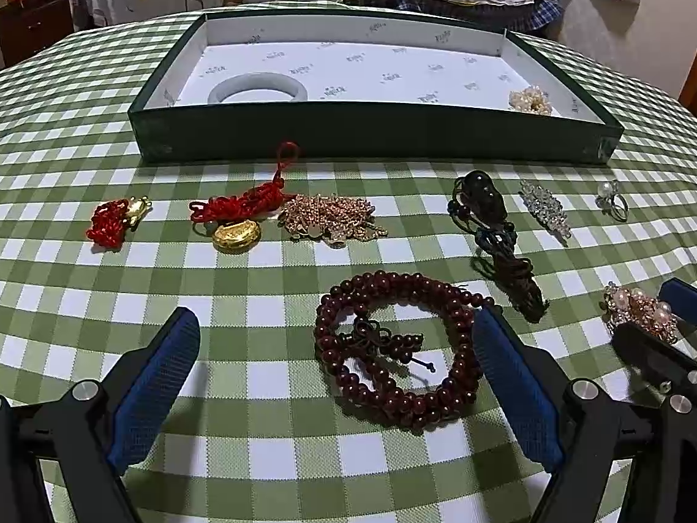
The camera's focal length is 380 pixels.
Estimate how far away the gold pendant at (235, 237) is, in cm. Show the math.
Actual size ≈ 2.2 cm
Opposite edges: (213, 242), (260, 232)
Apparent size = √((260 - 213)² + (242 - 232)²) = 48 px
Distance from the camera = focal length × actual size / apparent size = 380 × 2.2 / 48 = 17.4 cm
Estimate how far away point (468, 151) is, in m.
0.22
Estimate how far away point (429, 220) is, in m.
0.18
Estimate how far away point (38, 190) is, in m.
0.18
